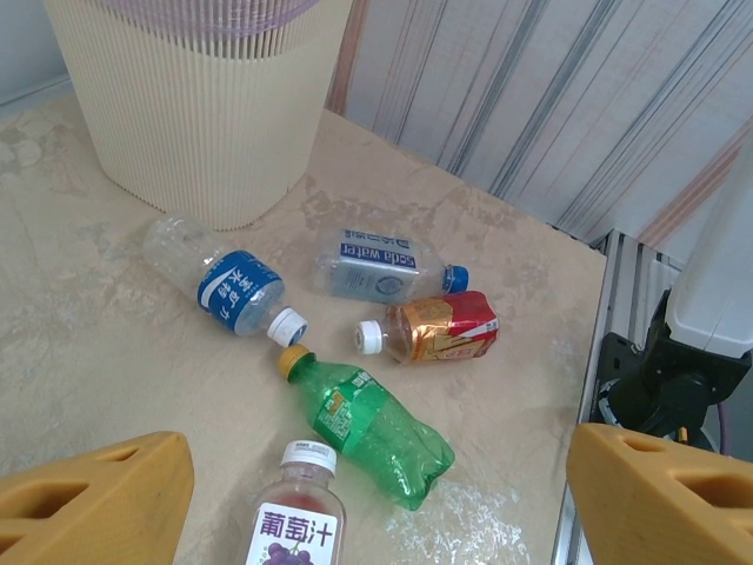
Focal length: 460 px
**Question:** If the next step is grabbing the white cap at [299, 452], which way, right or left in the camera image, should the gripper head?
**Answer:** Left.

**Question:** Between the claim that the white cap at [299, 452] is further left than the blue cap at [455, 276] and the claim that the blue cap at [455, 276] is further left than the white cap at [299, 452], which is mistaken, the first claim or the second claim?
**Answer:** The second claim.

